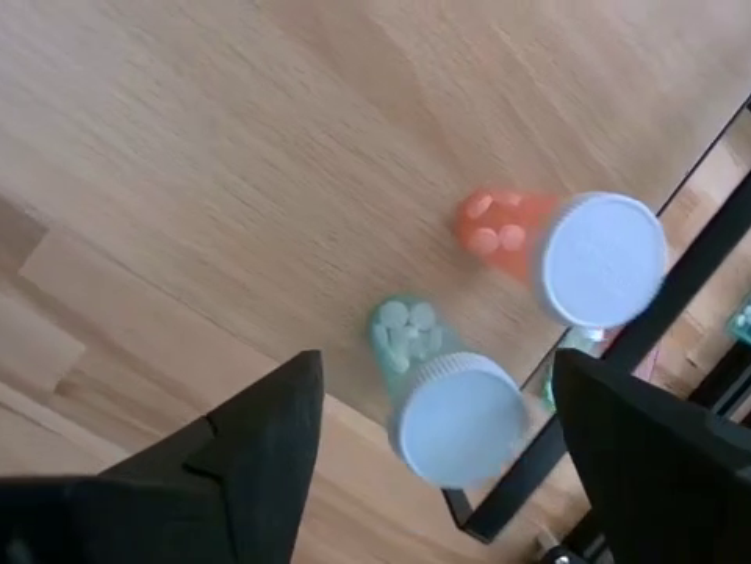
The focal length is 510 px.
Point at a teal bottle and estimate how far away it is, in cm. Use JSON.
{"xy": [427, 384], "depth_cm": 9.2}
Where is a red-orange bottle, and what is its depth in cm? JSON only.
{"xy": [576, 253], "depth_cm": 9.1}
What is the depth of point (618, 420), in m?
0.08
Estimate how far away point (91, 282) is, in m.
0.27
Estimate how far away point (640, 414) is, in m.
0.07
